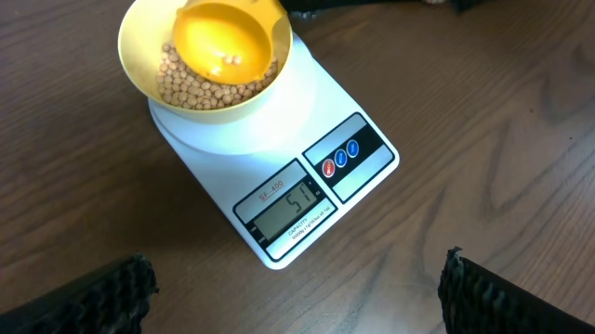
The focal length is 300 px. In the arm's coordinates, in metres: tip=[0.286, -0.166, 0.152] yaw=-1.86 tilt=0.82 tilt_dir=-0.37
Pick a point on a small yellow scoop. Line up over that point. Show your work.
Small yellow scoop: pixel (228, 42)
Where the gripper would land: (279, 278)
Error right in the image ≈ -0.047 m
Error up in the image ≈ 0.164 m
Image right, in the arm's axes = (cos(yaw), sin(yaw)) = (cos(-1.86), sin(-1.86)) = (-0.285, -0.958)
Image up, in the arm's axes = (-sin(yaw), cos(yaw)) = (0.958, -0.285)
Move = error right × image right + error up × image up = -0.047 × (-0.285, -0.958) + 0.164 × (0.958, -0.285) = (0.171, -0.002) m
Target = tip + move = (0.286, -0.166) + (0.171, -0.002) = (0.457, -0.168) m
Distance to move = √(0.171² + (-0.002)²) = 0.171 m
Lined up before the move (within 0.02 m)? 0.171 ≥ 0.02, so no
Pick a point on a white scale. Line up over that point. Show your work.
White scale: pixel (278, 152)
Where the gripper would land: (279, 278)
Error right in the image ≈ -0.005 m
Error up in the image ≈ 0.099 m
Image right, in the arm's axes = (cos(yaw), sin(yaw)) = (cos(-1.86), sin(-1.86)) = (-0.285, -0.958)
Image up, in the arm's axes = (-sin(yaw), cos(yaw)) = (0.958, -0.285)
Move = error right × image right + error up × image up = -0.005 × (-0.285, -0.958) + 0.099 × (0.958, -0.285) = (0.096, -0.023) m
Target = tip + move = (0.286, -0.166) + (0.096, -0.023) = (0.382, -0.189) m
Distance to move = √(0.096² + (-0.023)²) = 0.099 m
Lined up before the move (within 0.02 m)? 0.099 ≥ 0.02, so no
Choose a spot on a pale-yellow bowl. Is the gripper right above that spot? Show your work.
Pale-yellow bowl: pixel (139, 64)
Where the gripper would land: (279, 278)
Error right in the image ≈ -0.107 m
Error up in the image ≈ 0.140 m
Image right, in the arm's axes = (cos(yaw), sin(yaw)) = (cos(-1.86), sin(-1.86)) = (-0.285, -0.958)
Image up, in the arm's axes = (-sin(yaw), cos(yaw)) = (0.958, -0.285)
Move = error right × image right + error up × image up = -0.107 × (-0.285, -0.958) + 0.140 × (0.958, -0.285) = (0.165, 0.063) m
Target = tip + move = (0.286, -0.166) + (0.165, 0.063) = (0.451, -0.103) m
Distance to move = √(0.165² + 0.063²) = 0.177 m
Lined up (within 0.02 m)? 0.177 ≥ 0.02, so no
